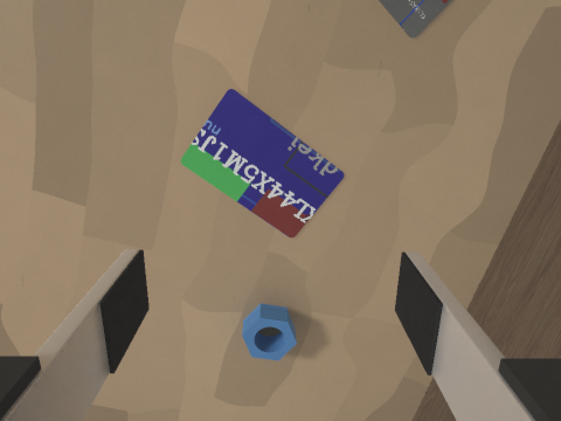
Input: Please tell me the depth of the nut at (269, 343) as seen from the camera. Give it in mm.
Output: Its depth is about 280 millimetres.
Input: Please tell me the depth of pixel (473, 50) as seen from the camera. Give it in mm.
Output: Its depth is about 225 millimetres.
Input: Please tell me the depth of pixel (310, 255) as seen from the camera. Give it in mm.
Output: Its depth is about 266 millimetres.
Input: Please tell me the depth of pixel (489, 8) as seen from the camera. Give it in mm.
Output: Its depth is about 217 millimetres.
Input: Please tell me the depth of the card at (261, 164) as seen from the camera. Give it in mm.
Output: Its depth is about 242 millimetres.
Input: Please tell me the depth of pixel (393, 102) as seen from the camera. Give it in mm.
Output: Its depth is about 233 millimetres.
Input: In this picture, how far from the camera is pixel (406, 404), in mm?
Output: Approximately 314 millimetres.
